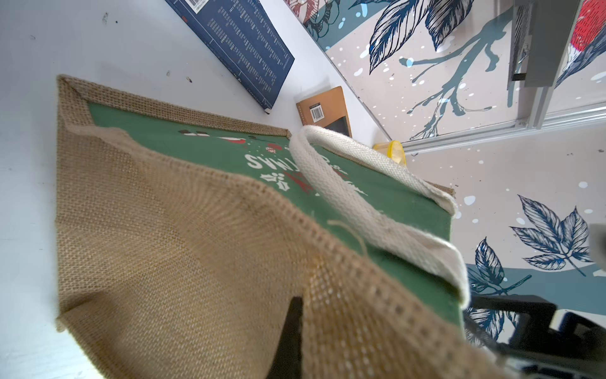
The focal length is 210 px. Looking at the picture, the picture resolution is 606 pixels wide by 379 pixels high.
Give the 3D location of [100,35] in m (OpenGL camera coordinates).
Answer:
(-0.195, 0.136, -0.205)

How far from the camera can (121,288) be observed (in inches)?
6.76

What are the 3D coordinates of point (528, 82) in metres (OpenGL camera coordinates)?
(0.410, 0.174, -0.382)

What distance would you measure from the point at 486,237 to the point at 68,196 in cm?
95.1

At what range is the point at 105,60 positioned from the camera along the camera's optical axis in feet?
0.679

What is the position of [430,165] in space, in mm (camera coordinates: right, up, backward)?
(524, 78, -864)

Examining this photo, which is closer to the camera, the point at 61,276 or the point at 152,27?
the point at 61,276

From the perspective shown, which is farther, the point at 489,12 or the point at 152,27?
the point at 489,12

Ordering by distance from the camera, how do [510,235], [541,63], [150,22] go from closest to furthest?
[150,22], [541,63], [510,235]

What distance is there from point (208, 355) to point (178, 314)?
3.8 cm

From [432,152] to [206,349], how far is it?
0.969 meters

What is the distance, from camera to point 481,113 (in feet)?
2.307

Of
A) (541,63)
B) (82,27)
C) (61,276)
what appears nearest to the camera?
(61,276)

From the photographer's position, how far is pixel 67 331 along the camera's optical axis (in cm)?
17.4

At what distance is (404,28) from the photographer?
0.489 m

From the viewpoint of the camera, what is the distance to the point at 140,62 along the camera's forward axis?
228mm

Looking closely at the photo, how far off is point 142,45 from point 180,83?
0.046m

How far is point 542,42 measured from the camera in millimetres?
310

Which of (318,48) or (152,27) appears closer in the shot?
(152,27)

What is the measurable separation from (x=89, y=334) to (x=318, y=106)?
1.447ft

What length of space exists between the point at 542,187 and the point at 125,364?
0.987 metres

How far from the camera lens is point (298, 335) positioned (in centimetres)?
7.1

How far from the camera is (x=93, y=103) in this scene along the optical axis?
17.5 centimetres
